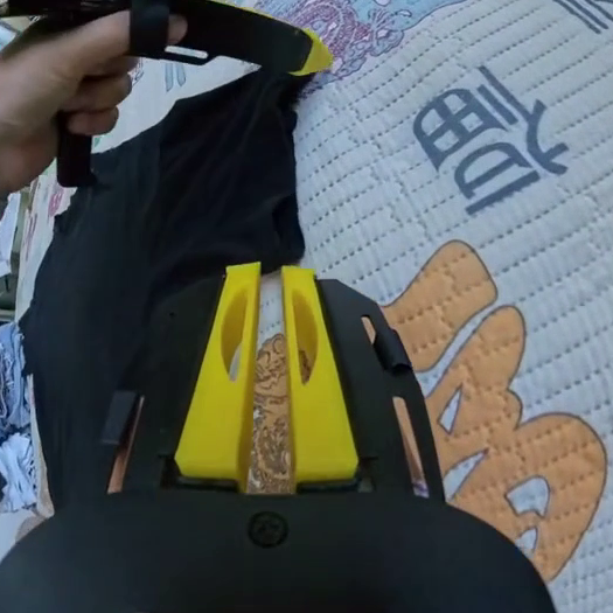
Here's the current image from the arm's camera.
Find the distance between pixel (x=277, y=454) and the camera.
18.1 cm

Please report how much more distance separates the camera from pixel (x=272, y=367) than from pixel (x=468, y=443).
5.8 cm

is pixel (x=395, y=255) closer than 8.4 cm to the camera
no

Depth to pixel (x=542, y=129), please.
11.6 cm

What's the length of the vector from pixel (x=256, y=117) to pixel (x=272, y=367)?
16.2 cm

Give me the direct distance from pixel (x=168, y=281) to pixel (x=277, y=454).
15.5 cm

